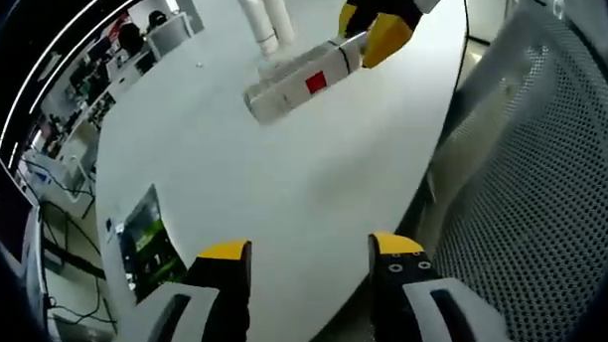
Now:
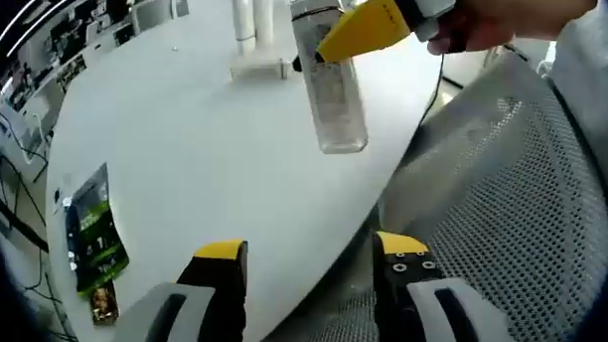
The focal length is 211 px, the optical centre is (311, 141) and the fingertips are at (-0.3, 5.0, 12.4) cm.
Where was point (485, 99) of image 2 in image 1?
[513, 51]
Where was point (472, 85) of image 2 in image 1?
[498, 41]
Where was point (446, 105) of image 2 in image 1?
[477, 65]
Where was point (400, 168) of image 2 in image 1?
[443, 138]
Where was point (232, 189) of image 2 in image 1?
[280, 188]
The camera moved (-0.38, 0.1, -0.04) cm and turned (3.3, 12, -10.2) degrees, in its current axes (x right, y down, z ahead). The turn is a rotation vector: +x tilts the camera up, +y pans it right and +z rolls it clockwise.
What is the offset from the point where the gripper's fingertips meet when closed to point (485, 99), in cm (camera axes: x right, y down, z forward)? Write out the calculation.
Match in image 1: (513, 51)
Lens distortion: too large to triangulate
Estimated depth ≈ 16.7 cm
Right of the camera ≈ 18.9 cm
Down from the camera ≈ -4.5 cm
From the fingertips = (right, down, depth) - fingertips = (18.9, -4.5, 16.7) - (-0.3, 5.0, 12.4) = (19.2, -9.5, 4.3) cm
Would the fingertips close on that exact spot? no
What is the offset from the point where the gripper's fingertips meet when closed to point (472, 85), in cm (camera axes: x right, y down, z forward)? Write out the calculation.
Match in image 1: (498, 41)
Lens distortion: too large to triangulate
Estimated depth ≈ 19.9 cm
Right of the camera ≈ 20.1 cm
Down from the camera ≈ -6.9 cm
From the fingertips = (right, down, depth) - fingertips = (20.1, -6.9, 19.9) - (-0.3, 5.0, 12.4) = (20.4, -11.9, 7.5) cm
Would the fingertips close on that exact spot? no
